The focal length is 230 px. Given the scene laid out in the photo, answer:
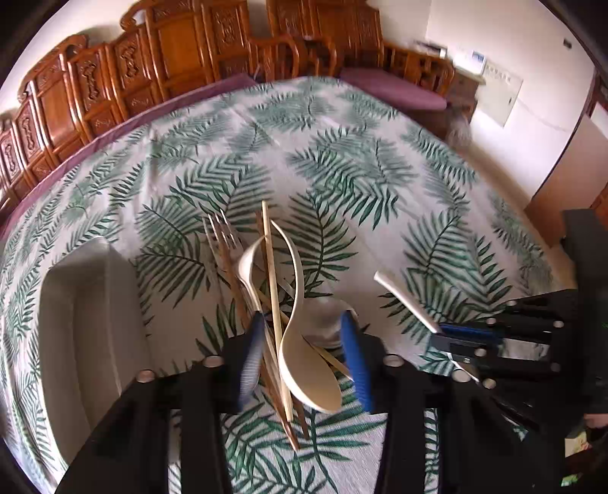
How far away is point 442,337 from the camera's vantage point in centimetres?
15.5

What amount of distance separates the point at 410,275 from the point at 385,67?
150.2 cm

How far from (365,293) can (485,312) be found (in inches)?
5.28

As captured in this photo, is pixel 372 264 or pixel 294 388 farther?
pixel 372 264

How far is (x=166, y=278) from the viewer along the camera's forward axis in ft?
0.649

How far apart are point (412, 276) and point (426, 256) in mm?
33

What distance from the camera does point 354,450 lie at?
127 mm

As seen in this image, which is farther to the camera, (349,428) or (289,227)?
(289,227)

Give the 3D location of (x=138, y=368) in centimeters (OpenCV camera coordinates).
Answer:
(-12.4, 8.3, 12.9)

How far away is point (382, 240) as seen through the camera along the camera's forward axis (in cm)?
22.4

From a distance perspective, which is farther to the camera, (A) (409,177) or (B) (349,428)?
(A) (409,177)

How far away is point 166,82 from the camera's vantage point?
71.1 centimetres

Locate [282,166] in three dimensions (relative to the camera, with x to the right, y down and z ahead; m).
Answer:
(-0.027, -0.118, 0.282)

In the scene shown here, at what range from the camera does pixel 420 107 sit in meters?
0.756

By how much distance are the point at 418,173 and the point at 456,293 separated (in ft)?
0.597

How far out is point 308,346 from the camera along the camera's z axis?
6.42 inches

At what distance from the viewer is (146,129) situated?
14.71 inches

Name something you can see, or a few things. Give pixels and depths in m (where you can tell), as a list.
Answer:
- palm-leaf tablecloth (342, 160): 0.292 m
- cream spoon (308, 369): 0.137 m
- grey tray (87, 342)
- fork (233, 248): 0.216 m
- carved wooden chairs (171, 57)
